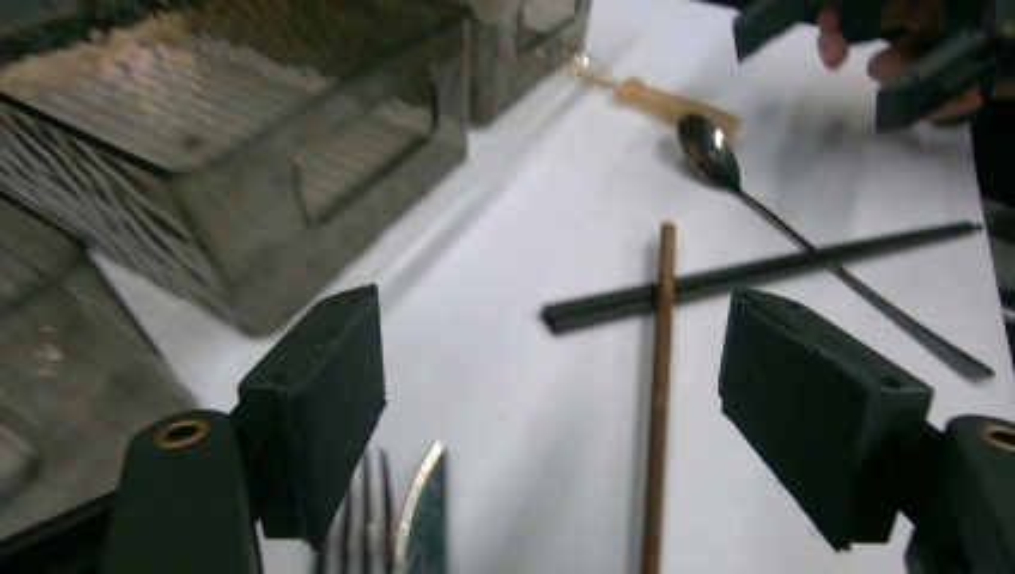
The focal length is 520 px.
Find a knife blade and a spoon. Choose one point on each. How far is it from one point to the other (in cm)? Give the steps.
Knife blade: pixel (424, 513), depth ≈ 15.4 cm
Spoon: pixel (712, 156), depth ≈ 27.4 cm
Gap across the image ≈ 19.0 cm
Depth gap = 27.4 − 15.4 = 12.0 cm
Straight-line distance = √(gap across the image² + depth gap²) = √(19.0² + 12.0²) = 22.5 cm
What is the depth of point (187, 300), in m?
0.206
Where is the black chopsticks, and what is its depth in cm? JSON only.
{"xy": [752, 273], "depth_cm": 23.0}
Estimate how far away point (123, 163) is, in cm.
14.5
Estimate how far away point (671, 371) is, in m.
0.199
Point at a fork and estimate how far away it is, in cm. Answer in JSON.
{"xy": [389, 517], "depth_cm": 15.5}
